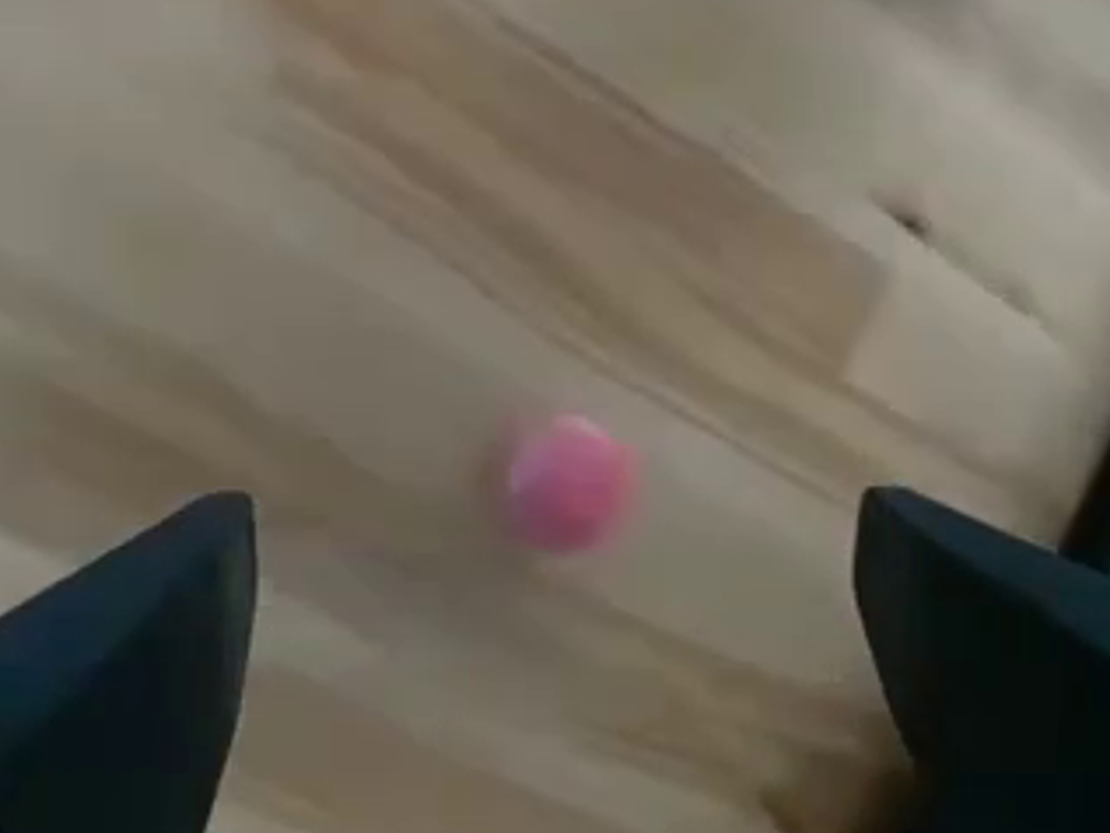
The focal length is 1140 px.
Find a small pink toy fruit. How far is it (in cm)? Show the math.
Position in the image: (569, 481)
Edges: (569, 414), (569, 551)
Size in pixels = 551 - 414 = 137 px
True size ≈ 3.4 cm
Depth = focal length · true size / size in pixels = 1140 · 3.4 / 137 = 28.3 cm
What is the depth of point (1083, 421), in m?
0.325
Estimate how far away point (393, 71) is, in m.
0.273
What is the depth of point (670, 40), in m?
0.291
